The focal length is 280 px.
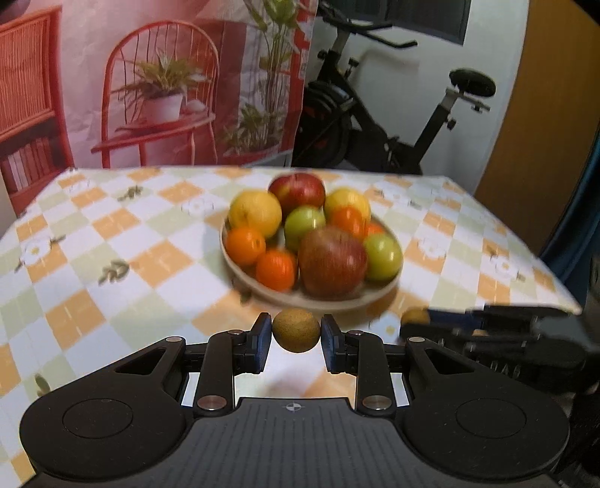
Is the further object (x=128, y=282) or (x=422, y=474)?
(x=128, y=282)

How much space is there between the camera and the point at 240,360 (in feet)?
0.329

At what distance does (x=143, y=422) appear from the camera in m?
0.048

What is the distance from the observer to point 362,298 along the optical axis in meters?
0.244

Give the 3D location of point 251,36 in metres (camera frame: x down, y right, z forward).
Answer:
(-0.789, -0.155, 0.787)

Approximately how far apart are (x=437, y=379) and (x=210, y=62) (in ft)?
3.268

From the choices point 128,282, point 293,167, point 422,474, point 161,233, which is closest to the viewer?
point 422,474

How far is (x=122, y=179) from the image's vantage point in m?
0.398

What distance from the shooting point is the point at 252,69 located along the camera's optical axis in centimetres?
89.0

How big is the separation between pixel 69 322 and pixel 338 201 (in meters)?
0.308

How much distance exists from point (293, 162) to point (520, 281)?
1333 millimetres

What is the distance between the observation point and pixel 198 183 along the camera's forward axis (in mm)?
410

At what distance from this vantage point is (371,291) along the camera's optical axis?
26.0 cm

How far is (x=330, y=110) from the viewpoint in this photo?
1.209m

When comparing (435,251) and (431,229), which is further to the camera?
(431,229)

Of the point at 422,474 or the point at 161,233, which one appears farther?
the point at 161,233

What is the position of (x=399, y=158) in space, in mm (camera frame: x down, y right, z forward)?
(-434, 475, 1154)

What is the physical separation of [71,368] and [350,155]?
1393 mm

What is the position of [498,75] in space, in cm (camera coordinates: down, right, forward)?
(-85.0, 97.2, 85.7)

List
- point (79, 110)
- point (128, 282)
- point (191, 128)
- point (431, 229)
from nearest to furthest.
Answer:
point (128, 282) → point (431, 229) → point (79, 110) → point (191, 128)

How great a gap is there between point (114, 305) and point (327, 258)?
0.649ft

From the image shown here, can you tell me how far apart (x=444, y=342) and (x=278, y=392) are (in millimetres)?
124

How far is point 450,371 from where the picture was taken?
0.077m
